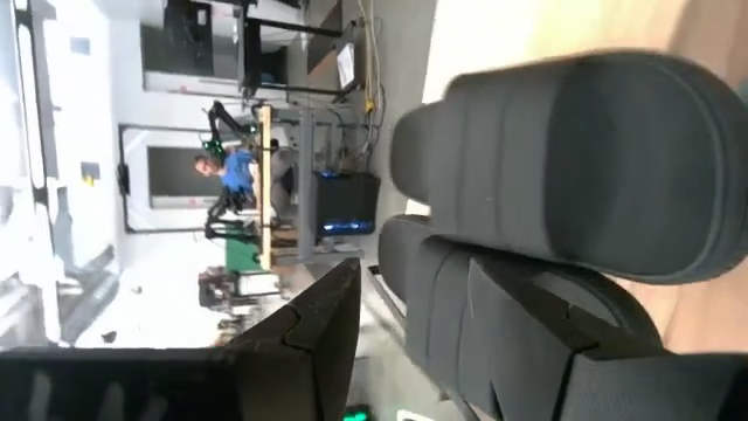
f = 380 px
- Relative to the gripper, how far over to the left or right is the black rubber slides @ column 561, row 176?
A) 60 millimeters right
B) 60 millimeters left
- A
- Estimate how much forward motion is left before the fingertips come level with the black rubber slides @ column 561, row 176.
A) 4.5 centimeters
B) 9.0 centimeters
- A
